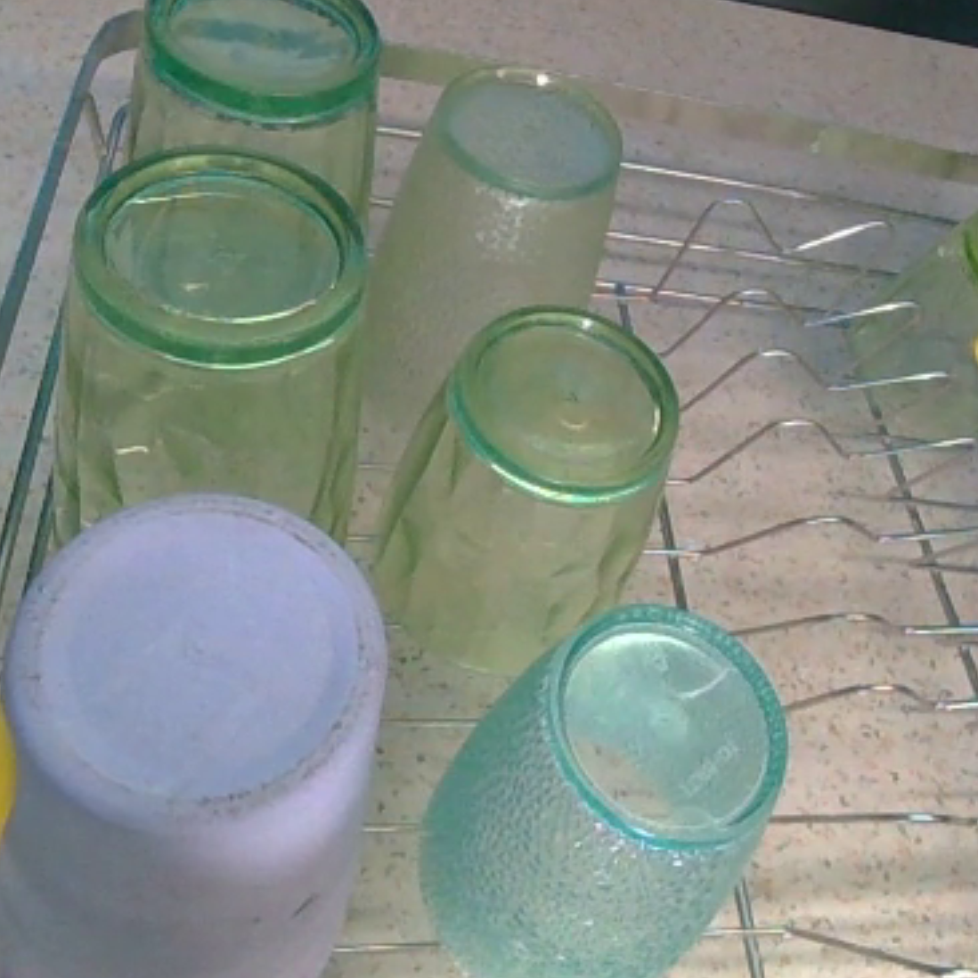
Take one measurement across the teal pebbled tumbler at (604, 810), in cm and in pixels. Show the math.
Physical span ≈ 6.2 cm
Edge pixels: (478, 722), (723, 893)
Span in the image = sqrt((723 - 478)^2 + (893 - 722)^2) = 299 px
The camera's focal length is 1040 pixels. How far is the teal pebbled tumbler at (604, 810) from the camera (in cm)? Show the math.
Distance = focal length * physical span / span in the image = 1040 * 6.2 / 299 = 21.6 cm
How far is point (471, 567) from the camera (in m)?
0.283
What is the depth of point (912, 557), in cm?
42.7
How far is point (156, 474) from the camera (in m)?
0.226
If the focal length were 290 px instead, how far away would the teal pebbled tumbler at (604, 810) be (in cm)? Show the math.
Distance = focal length * physical span / span in the image = 290 * 6.2 / 299 = 6.0 cm
